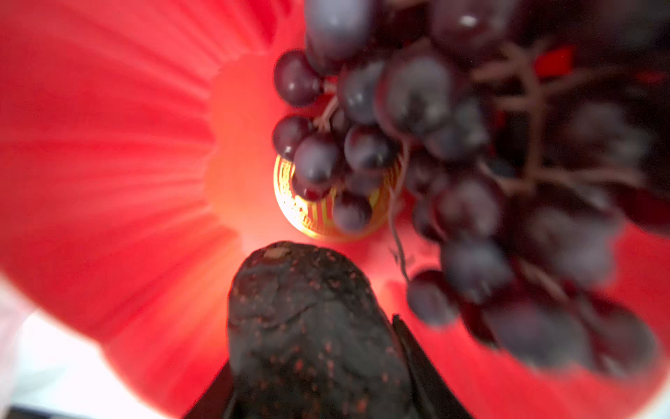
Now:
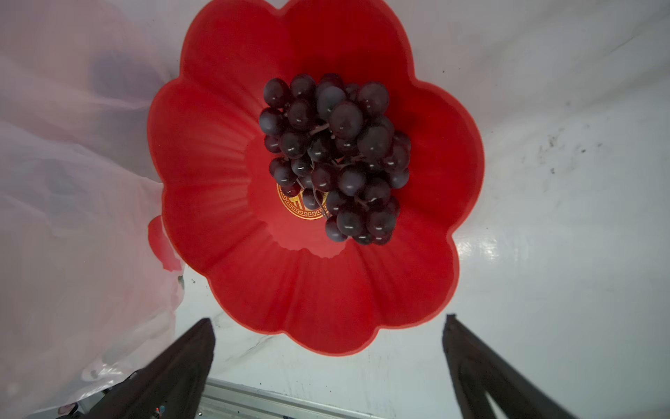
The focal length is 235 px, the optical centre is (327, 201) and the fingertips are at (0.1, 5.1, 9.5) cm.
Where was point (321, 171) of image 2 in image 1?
[475, 190]
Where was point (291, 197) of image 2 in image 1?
[307, 199]
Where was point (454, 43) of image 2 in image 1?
out of view
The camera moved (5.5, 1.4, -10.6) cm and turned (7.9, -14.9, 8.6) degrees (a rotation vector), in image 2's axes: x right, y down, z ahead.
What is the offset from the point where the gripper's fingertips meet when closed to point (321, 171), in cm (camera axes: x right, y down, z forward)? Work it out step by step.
Same point in image 1: (475, 190)
Lens distortion: small
Corrected for the turn = (475, 190) rotated by (-7.9, 14.9, -8.6) degrees = (577, 191)
Shift in x = 577 - 321 = 256 px
Pixels from centre = 577 - 327 = 250 px
Depth = (focal length * move right - pixels from centre * move ahead) / shift = (235 * 5.5 - 250 * (-10.6)) / 256 = (1292.5 - (-2650)) / 256 = 3942.5 / 256 = 15.4 cm
Right of the camera: about -0.4 cm
Down from the camera: about -1.8 cm
Offset = (right, down, depth) - fingertips = (-0.4, -1.8, 15.4) - (0.1, 5.1, 9.5) = (-0.5, -6.9, 5.9) cm
Between the fingers? no
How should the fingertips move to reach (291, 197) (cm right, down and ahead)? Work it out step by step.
Same point in image 1: (307, 199)
Lens distortion: small
Corrected for the turn = (307, 199) rotated by (-7.9, 14.9, -8.6) degrees = (371, 230)
Shift in x = 371 - 291 = 80 px
Pixels from centre = 371 - 327 = 44 px
Depth = (focal length * move right - pixels from centre * move ahead) / shift = (235 * 5.5 - 44 * (-10.6)) / 80 = (1292.5 - (-466.4)) / 80 = 1758.9 / 80 = 22.0 cm
Right of the camera = (x - centre x) * depth / focal length = (291 - 327) * 22.0 / 235 = -3.4 cm
Down from the camera = (y - centre y) * depth / focal length = (197 - 201) * 22.0 / 235 = -0.4 cm
Offset = (right, down, depth) - fingertips = (-3.4, -0.4, 22.0) - (0.1, 5.1, 9.5) = (-3.5, -5.5, 12.5) cm
Between the fingers? no
